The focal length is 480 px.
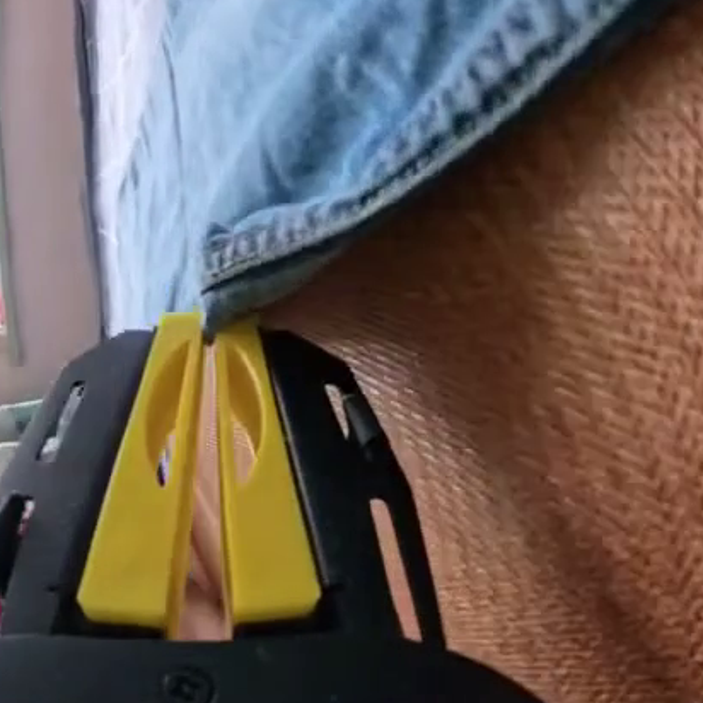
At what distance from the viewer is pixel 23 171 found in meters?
1.578

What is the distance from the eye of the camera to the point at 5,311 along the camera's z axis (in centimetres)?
167.3

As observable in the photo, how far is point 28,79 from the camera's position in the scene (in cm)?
148.5

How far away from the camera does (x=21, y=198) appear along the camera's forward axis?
160.5cm

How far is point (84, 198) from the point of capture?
1.723m

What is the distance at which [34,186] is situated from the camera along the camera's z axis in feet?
5.308

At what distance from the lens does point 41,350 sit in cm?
179.5

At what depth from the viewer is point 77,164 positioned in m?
1.672
